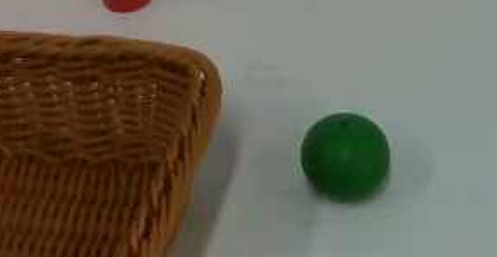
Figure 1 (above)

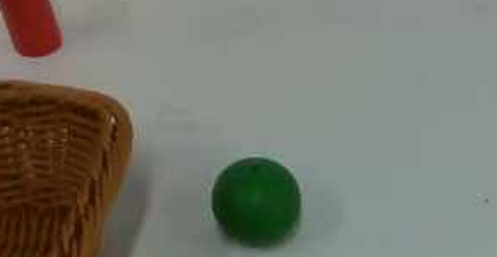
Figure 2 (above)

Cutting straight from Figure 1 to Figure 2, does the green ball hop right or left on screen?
Left.

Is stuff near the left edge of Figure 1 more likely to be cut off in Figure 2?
Yes.

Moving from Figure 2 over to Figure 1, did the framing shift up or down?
Down.

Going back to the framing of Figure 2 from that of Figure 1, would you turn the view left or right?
Right.

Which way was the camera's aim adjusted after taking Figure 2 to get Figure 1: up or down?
Down.

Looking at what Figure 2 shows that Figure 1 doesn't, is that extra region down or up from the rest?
Up.

